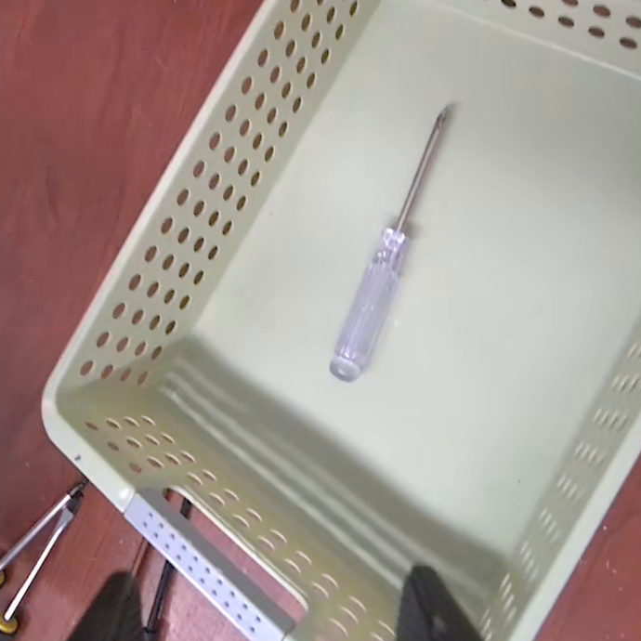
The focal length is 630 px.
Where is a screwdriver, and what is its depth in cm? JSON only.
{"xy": [357, 343], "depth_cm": 31.9}
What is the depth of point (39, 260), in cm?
42.1
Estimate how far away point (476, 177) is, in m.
0.325
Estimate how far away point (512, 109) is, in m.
0.327
